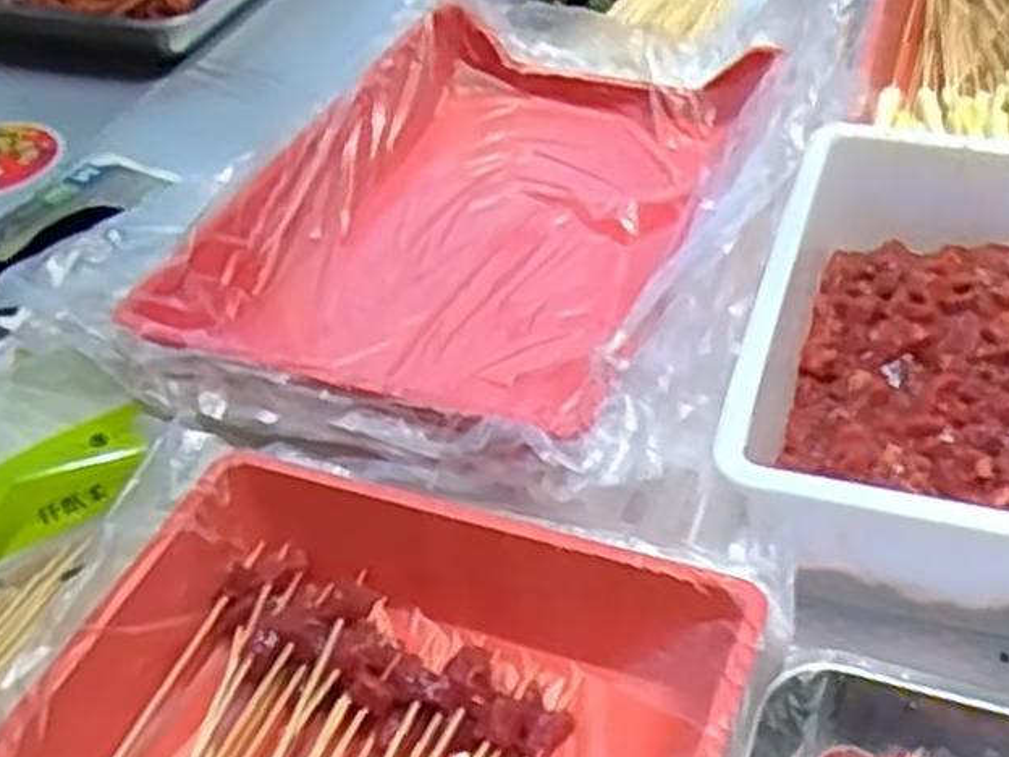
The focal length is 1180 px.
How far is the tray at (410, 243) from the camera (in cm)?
69.7
